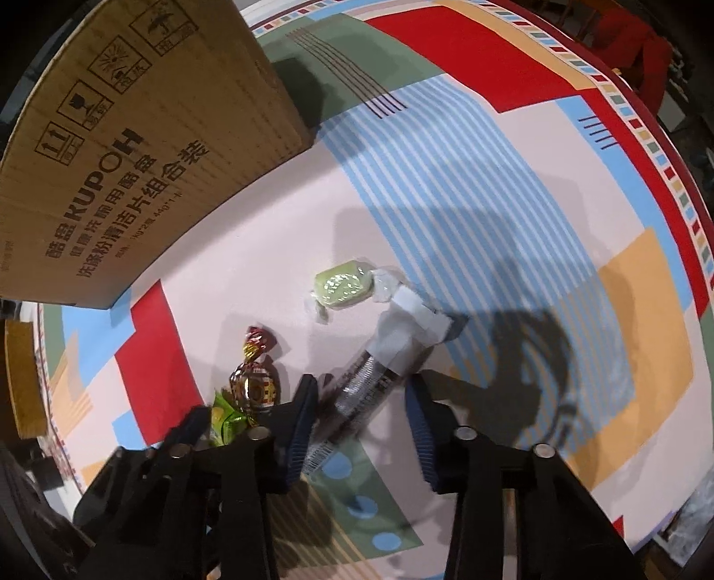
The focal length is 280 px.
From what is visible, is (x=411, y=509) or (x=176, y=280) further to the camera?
(x=176, y=280)

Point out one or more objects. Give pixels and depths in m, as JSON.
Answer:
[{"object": "green packet", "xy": [226, 417], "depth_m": 0.125}, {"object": "foil candy", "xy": [254, 379], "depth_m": 0.125}, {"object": "pale green candy", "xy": [343, 285], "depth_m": 0.125}]

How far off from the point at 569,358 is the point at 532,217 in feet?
0.250

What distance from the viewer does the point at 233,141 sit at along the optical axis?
4.31 inches

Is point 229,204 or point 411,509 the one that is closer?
point 411,509

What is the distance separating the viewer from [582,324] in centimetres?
11.0

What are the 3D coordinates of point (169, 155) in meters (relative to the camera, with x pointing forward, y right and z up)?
(0.093, -0.092, 0.073)

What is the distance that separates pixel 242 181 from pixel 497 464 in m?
0.182

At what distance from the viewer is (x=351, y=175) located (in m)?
0.139

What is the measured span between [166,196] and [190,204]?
0.020 m

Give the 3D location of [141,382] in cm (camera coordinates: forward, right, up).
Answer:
(15.7, -17.0, -5.8)

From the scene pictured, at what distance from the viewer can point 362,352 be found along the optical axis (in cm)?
13.0

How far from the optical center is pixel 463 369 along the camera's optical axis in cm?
12.1

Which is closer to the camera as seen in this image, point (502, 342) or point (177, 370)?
point (502, 342)

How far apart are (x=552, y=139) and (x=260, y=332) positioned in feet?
0.696

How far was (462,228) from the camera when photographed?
0.413ft

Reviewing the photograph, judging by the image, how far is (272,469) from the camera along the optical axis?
0.221ft

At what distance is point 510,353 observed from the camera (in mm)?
117
